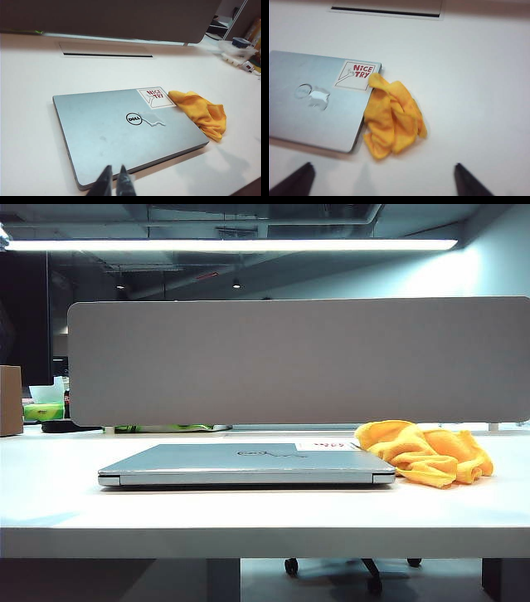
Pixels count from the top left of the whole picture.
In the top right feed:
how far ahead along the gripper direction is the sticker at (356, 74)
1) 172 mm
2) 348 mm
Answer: 2
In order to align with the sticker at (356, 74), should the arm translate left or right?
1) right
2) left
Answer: 2
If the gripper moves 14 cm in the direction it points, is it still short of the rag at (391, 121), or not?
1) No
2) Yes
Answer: 2
